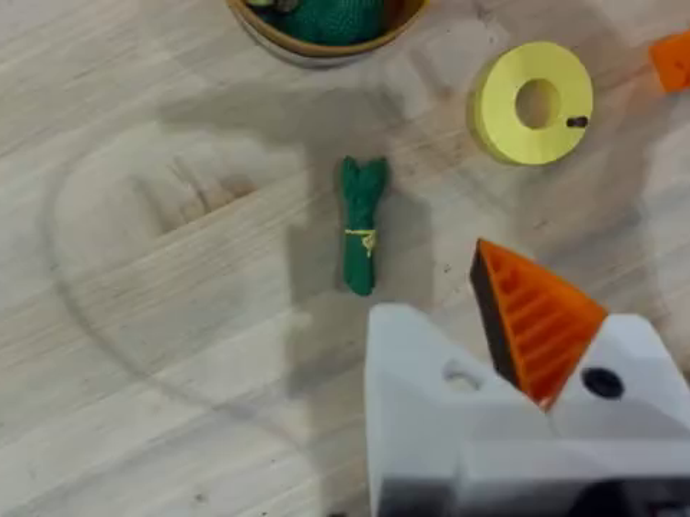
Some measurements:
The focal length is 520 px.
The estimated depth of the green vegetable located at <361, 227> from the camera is 38.7 cm.
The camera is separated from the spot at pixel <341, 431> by 41.2 cm.
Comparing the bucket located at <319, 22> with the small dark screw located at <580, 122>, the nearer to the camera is the bucket.
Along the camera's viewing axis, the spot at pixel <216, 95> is 38.8 cm out.
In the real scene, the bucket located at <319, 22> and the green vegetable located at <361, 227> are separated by 14.2 cm, point to point.
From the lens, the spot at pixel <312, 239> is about 40.2 cm away.
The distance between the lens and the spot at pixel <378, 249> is 41.0 cm.
